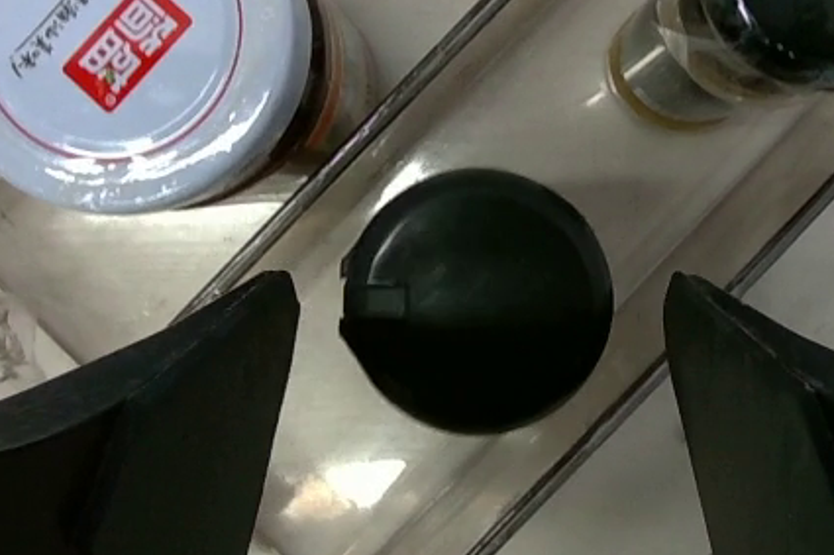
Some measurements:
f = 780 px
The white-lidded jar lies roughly 73mm from the fingertips.
